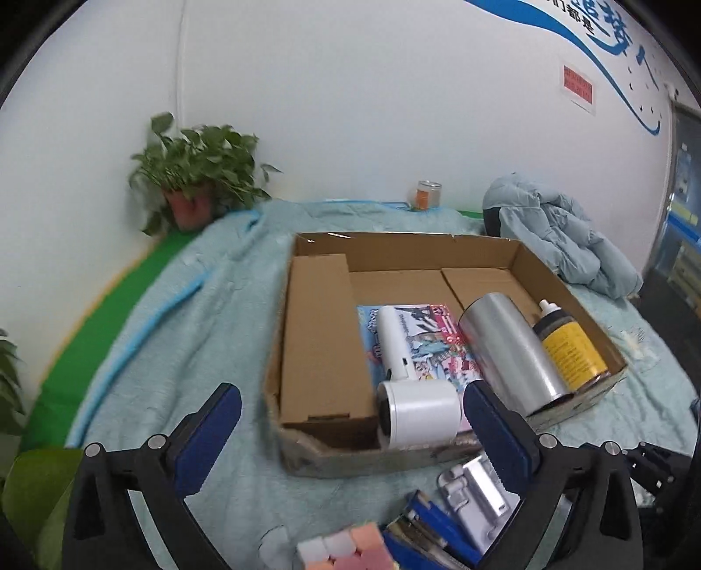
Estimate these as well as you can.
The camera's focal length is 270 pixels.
Question: Now determine: the spot at pixel (203, 502) or the spot at pixel (369, 79), which is farther from the camera?
Answer: The spot at pixel (369, 79).

Question: Which would the camera see as farther away: the spot at pixel (277, 258) or the spot at pixel (484, 110)?
Answer: The spot at pixel (484, 110).

Question: Relative to the camera, is the spot at pixel (313, 308) nearer than the spot at pixel (306, 117)? Return a boolean.
Answer: True

